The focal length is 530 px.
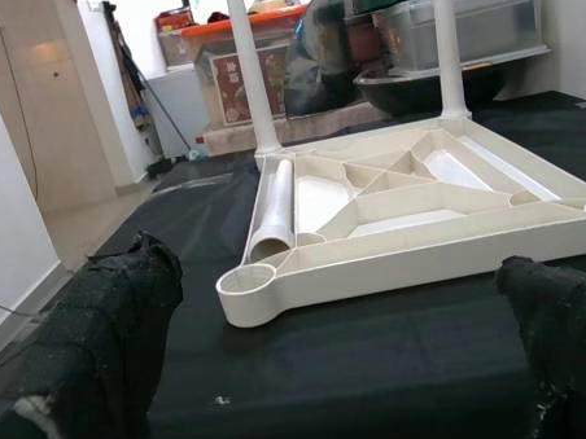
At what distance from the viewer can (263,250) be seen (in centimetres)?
52.7

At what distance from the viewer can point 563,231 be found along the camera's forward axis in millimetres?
436

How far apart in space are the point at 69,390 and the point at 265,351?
36.3 cm

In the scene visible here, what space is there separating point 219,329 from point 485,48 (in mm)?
825

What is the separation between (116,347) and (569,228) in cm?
44.3

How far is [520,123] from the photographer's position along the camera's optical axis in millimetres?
870

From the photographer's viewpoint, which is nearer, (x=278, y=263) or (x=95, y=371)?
(x=95, y=371)

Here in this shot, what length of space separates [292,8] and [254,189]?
2.422 feet

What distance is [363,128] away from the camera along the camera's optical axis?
1.07m

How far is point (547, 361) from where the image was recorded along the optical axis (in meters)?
0.08

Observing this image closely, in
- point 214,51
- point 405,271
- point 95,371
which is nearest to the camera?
point 95,371

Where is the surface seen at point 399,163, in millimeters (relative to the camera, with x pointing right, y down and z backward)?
(148, -77, -726)

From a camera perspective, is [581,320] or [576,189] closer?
[581,320]

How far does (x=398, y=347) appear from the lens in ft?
1.26

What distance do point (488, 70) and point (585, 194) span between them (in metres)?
0.58

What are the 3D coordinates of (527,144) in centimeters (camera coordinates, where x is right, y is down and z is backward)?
(34.5, -11.1, -76.5)

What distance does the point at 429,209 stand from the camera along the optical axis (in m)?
0.61

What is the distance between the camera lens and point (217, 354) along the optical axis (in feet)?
1.40

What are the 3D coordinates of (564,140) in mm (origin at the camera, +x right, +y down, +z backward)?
(392, -114, -746)

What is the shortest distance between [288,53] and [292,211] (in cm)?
86.6

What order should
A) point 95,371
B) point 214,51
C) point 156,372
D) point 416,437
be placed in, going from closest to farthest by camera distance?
point 95,371, point 156,372, point 416,437, point 214,51

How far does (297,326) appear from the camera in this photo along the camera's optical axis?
43.9 centimetres

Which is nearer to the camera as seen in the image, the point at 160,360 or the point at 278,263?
the point at 160,360
